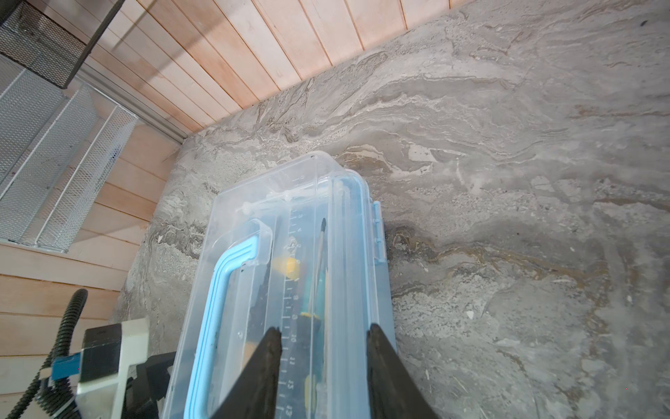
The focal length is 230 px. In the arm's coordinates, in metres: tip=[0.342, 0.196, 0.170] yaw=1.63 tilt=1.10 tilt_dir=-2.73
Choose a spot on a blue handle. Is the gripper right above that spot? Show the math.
Blue handle: at (243, 252)
Spot straight below the gripper: (412, 344)
Error right in the picture ≈ -0.063 m
Error up in the picture ≈ 0.050 m
Picture right, in the arm's axes = (cos(yaw), sin(yaw)) = (cos(1.63), sin(1.63)) = (-0.059, 0.998)
Picture up, in the arm's axes = (-sin(yaw), cos(yaw)) = (-0.998, -0.059)
Move = error right × picture right + error up × picture up = -0.063 × (-0.059, 0.998) + 0.050 × (-0.998, -0.059) = (-0.046, -0.066) m
Target = tip + move = (0.342, 0.196) + (-0.046, -0.066) = (0.296, 0.130) m
Length of the move = √((-0.046)² + (-0.066)²) = 0.080 m
Lined up (within 0.02 m)? 0.080 ≥ 0.02, so no
